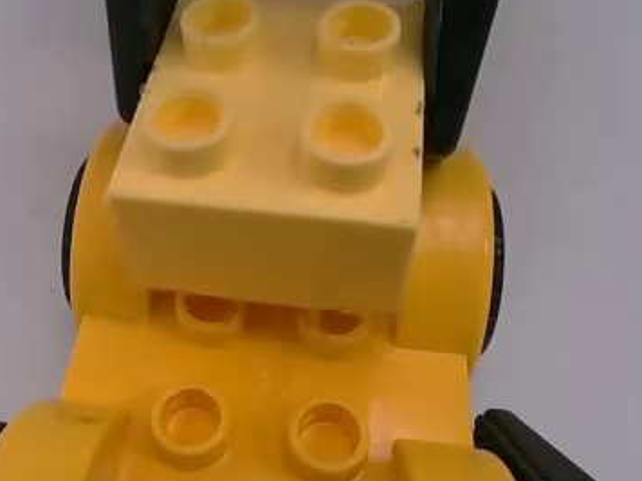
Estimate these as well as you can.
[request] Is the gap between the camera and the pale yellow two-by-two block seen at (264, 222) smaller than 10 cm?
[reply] Yes.
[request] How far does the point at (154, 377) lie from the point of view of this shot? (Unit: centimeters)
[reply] 9.1
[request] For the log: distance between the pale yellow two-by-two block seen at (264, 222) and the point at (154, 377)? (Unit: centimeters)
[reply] 3.0
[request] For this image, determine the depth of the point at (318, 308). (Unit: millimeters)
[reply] 95
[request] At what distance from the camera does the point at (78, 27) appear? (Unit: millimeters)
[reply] 156
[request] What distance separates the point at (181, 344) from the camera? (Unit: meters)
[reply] 0.094
